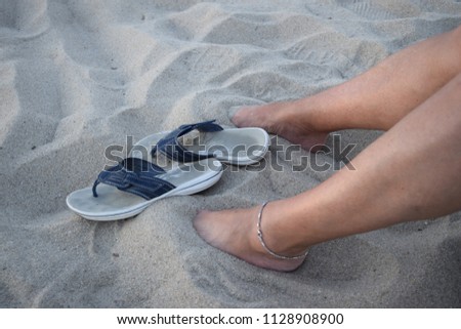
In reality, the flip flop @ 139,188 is 0.078m wide.
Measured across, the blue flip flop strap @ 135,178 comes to 0.052m.
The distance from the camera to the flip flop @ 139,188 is 1.074m.
